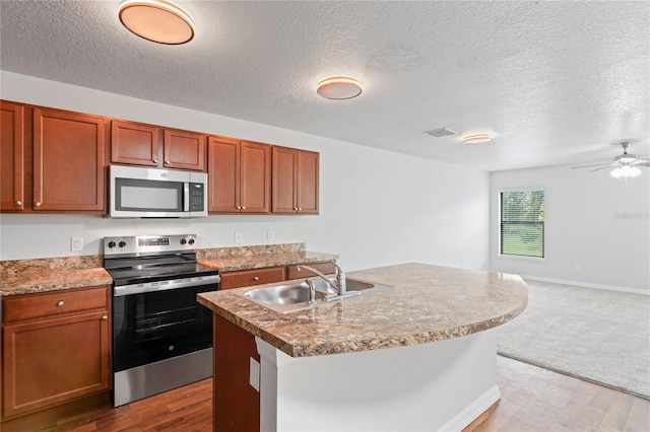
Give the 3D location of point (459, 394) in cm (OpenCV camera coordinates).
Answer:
(86, 114, 207)

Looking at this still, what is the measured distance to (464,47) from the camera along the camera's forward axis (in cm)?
205

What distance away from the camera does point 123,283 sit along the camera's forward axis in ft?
7.82

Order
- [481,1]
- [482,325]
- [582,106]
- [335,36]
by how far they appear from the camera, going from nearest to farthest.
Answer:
[482,325] → [481,1] → [335,36] → [582,106]

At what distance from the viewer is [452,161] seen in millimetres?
6250

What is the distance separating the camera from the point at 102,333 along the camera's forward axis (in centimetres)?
233

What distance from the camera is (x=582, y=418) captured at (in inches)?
90.4

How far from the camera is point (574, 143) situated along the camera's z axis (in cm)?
456

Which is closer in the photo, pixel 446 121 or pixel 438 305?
pixel 438 305

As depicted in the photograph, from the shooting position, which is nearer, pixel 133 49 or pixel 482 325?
pixel 482 325

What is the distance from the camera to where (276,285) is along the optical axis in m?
1.99

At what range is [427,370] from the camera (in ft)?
5.90

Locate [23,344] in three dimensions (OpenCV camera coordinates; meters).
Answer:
(-1.93, 0.82, 2.08)

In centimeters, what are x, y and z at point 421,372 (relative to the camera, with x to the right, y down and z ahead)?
(53, 85, 177)

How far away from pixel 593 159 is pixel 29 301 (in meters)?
7.80

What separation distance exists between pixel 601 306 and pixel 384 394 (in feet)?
16.8

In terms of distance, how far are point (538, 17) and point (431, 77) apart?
32.1 inches

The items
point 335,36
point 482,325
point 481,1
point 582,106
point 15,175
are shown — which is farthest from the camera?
point 582,106

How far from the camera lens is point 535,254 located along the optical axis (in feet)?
23.0

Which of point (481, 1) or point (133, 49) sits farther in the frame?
point (133, 49)

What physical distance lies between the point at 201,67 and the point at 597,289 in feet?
24.2

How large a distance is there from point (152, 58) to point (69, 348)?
2.06 metres

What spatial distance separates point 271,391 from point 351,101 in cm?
252
